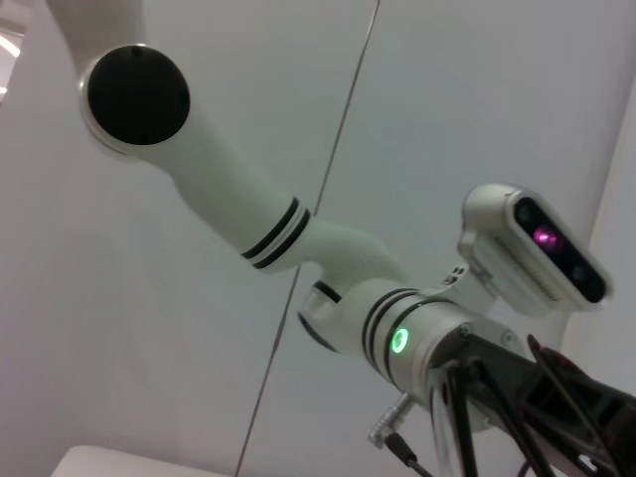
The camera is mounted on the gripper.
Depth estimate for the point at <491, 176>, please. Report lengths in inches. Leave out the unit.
30.6
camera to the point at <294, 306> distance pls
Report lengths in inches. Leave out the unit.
28.7
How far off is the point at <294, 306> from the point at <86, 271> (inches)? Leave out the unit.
9.4
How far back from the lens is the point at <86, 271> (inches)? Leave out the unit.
26.8
